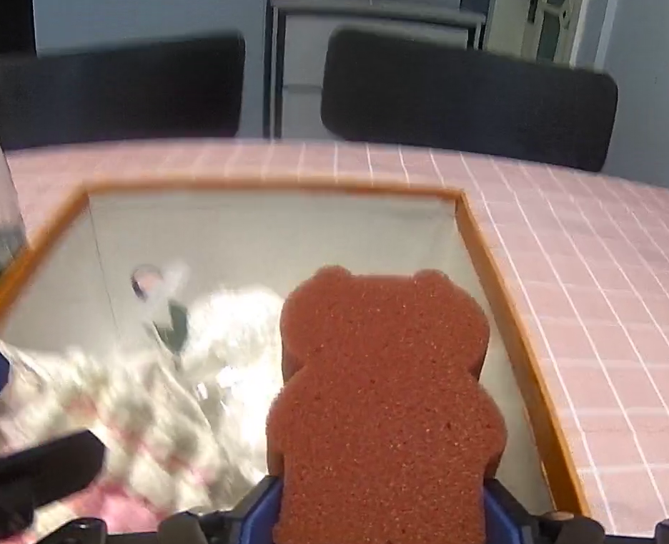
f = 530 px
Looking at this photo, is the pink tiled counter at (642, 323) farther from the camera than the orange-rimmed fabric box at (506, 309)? Yes.
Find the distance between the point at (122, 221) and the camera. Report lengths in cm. Roughly 29.6 centimeters.
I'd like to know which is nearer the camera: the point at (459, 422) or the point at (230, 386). The point at (459, 422).
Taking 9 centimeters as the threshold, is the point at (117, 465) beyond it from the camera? Yes.
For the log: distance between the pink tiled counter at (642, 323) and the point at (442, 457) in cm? Roughly 34.1 centimeters.
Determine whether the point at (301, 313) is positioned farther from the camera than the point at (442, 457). Yes.
